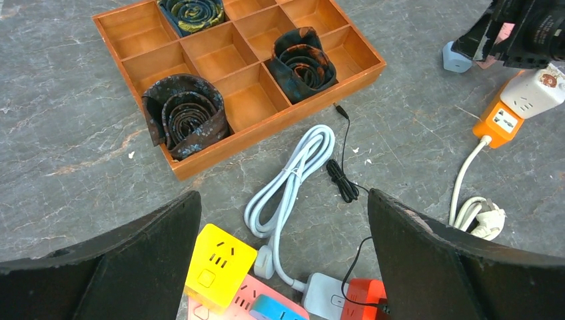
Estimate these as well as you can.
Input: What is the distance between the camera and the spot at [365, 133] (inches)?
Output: about 17.5 inches
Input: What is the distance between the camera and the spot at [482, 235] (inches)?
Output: about 14.9 inches
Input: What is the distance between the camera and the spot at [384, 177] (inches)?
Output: about 16.6 inches
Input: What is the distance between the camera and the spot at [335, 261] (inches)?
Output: about 14.6 inches
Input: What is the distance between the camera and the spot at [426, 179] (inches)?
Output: about 17.0 inches
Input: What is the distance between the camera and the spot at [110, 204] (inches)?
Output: about 14.0 inches
